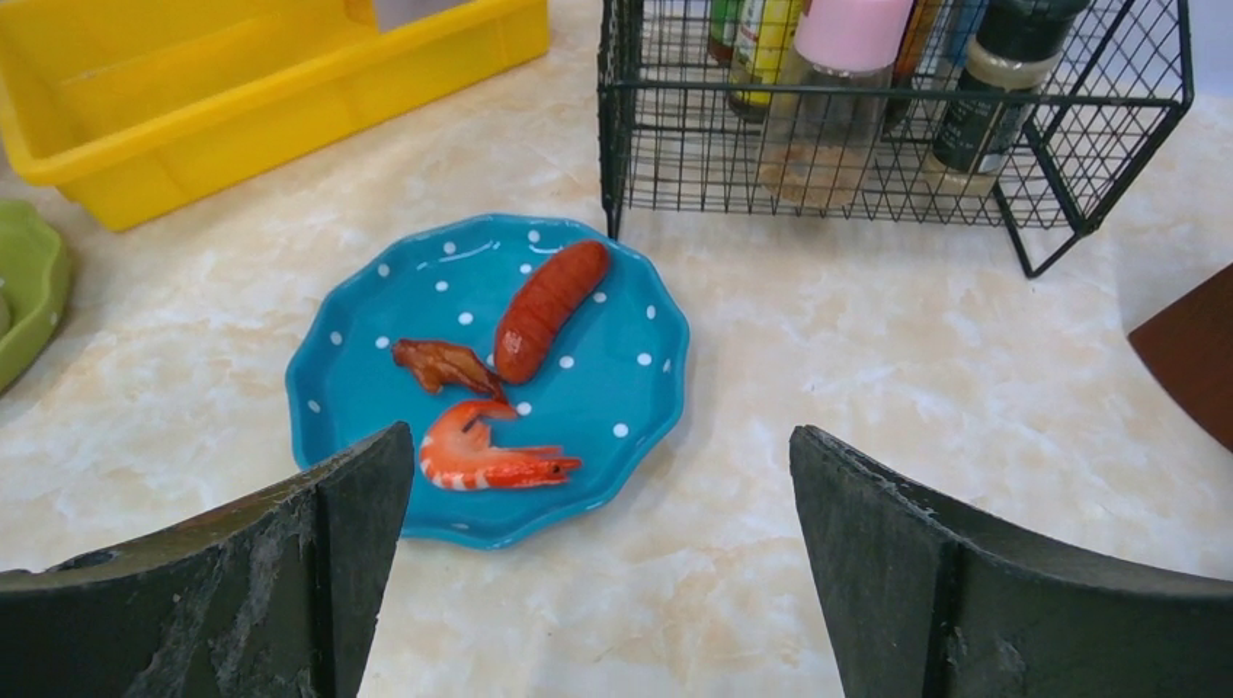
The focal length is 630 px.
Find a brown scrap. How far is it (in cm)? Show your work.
Location: (439, 362)
Opposite edges: (396, 363), (490, 371)
Size in pixels = sqrt((490 - 396)^2 + (371 - 363)^2) = 94 px
Actual size: about 4.8 cm
Depth = focal length * actual size / size in pixels = 630 * 4.8 / 94 = 32.2 cm
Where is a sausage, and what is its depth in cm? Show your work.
Location: (550, 309)
Opposite edges: (520, 288), (566, 321)
Size in pixels = sqrt((566 - 520)^2 + (321 - 288)^2) = 57 px
Actual size: about 2.9 cm
Depth = focal length * actual size / size in pixels = 630 * 2.9 / 57 = 32.1 cm
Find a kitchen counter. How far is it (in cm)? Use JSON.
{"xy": [873, 362], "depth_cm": 33.1}
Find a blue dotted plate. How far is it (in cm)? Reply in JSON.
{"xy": [611, 380], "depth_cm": 31.7}
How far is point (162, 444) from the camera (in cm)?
31.3
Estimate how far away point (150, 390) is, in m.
0.333
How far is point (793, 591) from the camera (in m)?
0.264
